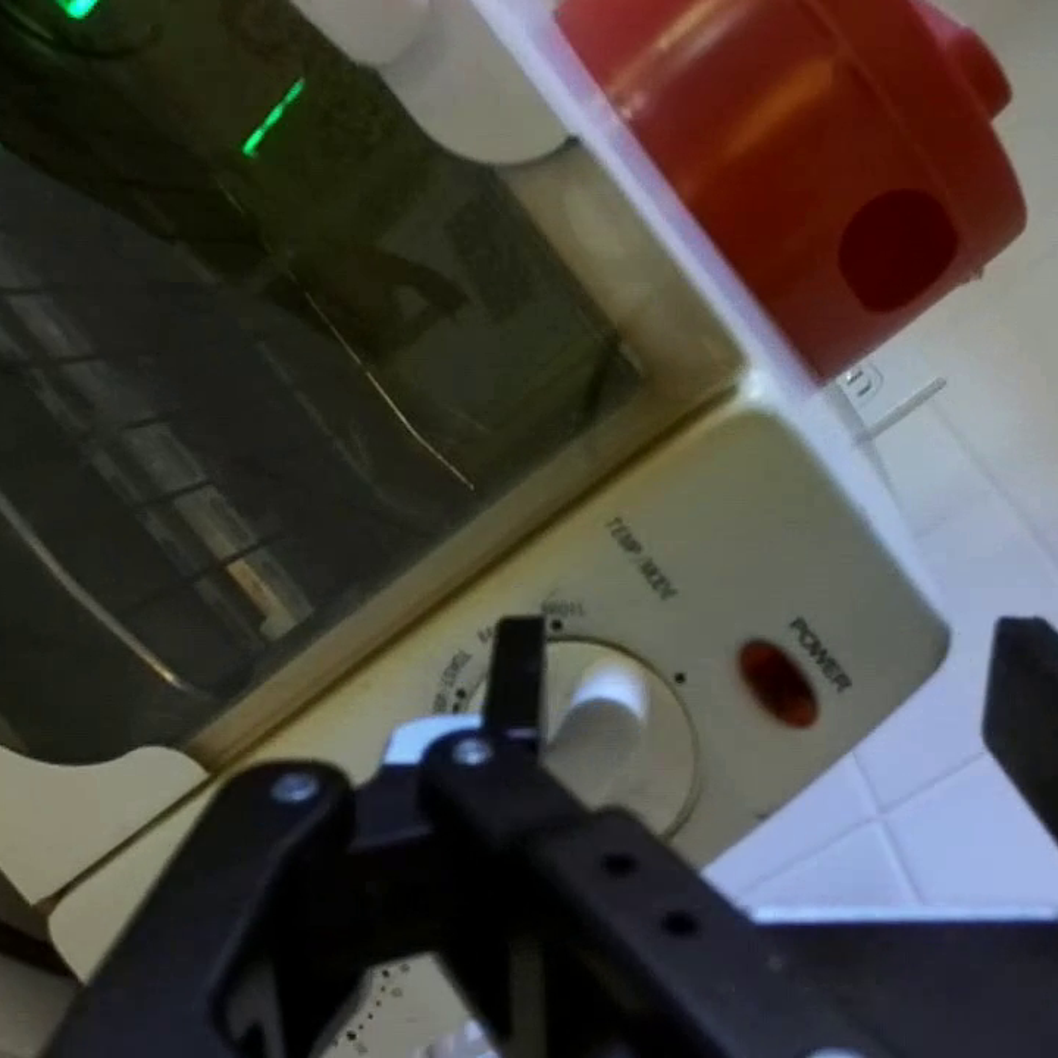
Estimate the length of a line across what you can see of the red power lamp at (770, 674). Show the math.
True size: about 1.7 cm
Opposite edges: (746, 642), (810, 727)
Size in pixels = sqrt((810 - 746)^2 + (727 - 642)^2) = 106 px
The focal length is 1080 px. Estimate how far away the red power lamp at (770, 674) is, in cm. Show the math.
Depth = focal length * true size / size in pixels = 1080 * 1.7 / 106 = 17.3 cm
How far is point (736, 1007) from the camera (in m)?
0.075
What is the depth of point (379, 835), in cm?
11.4
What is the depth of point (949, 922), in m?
0.096
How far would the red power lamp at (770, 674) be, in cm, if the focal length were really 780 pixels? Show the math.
Depth = focal length * true size / size in pixels = 780 * 1.7 / 106 = 12.5 cm
